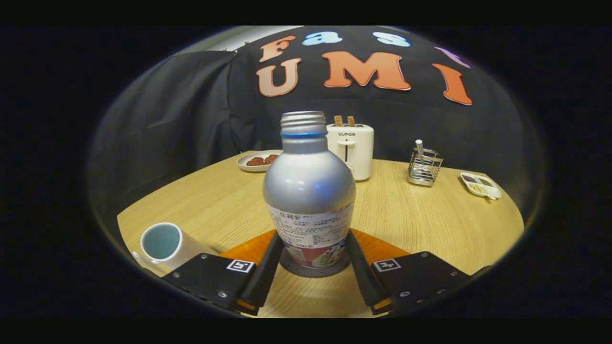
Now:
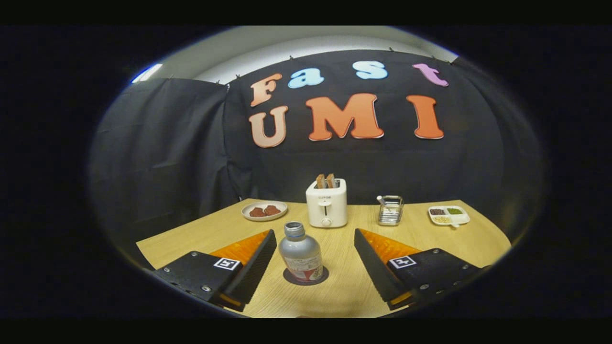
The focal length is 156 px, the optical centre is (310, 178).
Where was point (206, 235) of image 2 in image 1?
[191, 192]
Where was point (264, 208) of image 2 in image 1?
[265, 157]
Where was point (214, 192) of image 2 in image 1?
[212, 148]
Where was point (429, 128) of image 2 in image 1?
[458, 93]
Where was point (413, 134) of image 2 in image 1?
[442, 95]
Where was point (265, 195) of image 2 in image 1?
[269, 147]
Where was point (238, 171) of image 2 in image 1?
[241, 124]
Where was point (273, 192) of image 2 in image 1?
[279, 146]
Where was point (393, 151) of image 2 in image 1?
[419, 107]
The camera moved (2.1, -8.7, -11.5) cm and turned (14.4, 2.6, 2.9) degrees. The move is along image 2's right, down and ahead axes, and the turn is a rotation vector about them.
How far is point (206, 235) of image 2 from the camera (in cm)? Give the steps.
Same point in image 1: (191, 192)
Lens distortion: too large to triangulate
Depth by eye: about 47.2 cm
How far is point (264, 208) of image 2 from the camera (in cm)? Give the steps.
Same point in image 1: (265, 157)
Lens distortion: too large to triangulate
Depth by eye: about 78.6 cm
